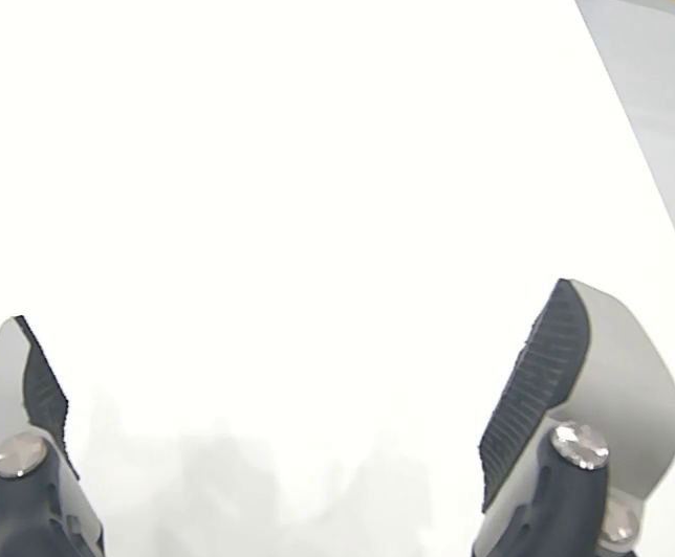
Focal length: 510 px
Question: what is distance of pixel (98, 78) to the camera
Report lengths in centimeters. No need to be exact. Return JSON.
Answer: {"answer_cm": 28}

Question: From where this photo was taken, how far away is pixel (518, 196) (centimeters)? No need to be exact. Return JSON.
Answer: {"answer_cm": 30}

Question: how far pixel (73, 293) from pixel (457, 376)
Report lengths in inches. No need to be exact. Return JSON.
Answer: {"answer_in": 7}

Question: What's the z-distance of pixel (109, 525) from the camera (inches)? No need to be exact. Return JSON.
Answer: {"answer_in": 7}

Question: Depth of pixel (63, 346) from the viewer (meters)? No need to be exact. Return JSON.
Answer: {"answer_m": 0.20}

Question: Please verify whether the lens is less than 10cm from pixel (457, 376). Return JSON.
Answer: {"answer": false}

